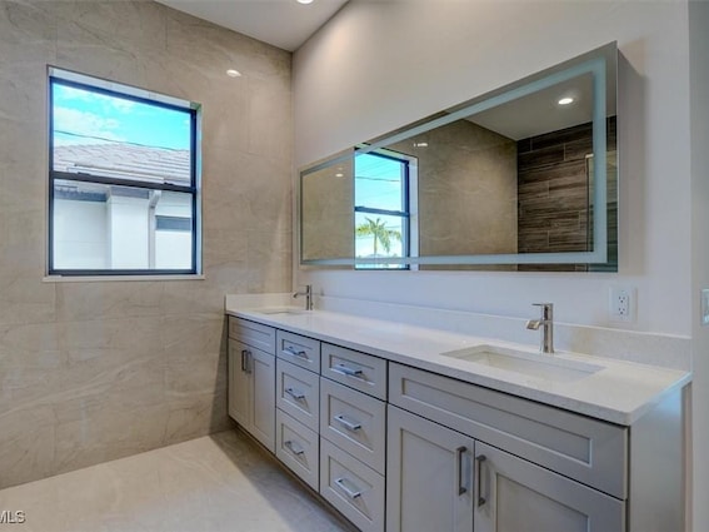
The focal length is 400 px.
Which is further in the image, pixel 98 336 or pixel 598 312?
pixel 98 336

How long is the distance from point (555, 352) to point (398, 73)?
5.68 feet

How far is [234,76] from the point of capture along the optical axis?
3005 mm

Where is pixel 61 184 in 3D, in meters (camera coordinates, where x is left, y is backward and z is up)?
(1.83, -2.44, 0.51)

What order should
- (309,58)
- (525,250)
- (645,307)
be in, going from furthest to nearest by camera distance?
(309,58)
(525,250)
(645,307)

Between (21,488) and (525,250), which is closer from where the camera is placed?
(525,250)

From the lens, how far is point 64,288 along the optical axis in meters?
2.35

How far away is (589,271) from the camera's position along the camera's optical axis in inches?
61.2

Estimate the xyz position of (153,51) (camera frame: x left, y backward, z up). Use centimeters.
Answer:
(136, -265, 144)

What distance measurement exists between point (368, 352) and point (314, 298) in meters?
1.46

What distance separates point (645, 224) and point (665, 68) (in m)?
0.52

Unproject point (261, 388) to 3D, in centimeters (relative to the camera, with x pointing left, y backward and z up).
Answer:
(58, -249, -77)

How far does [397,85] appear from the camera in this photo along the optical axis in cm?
237

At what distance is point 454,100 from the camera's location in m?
2.05

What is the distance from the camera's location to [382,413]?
161cm

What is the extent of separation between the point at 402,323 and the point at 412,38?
5.27 feet

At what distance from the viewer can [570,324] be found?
1610 millimetres

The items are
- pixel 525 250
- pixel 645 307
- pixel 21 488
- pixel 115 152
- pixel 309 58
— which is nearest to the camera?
pixel 645 307

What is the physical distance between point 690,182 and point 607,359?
654mm

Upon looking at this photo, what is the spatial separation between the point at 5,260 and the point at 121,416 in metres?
1.16

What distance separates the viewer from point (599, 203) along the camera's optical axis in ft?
4.97

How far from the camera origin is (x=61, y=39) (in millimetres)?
2324

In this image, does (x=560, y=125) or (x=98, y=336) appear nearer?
(x=560, y=125)
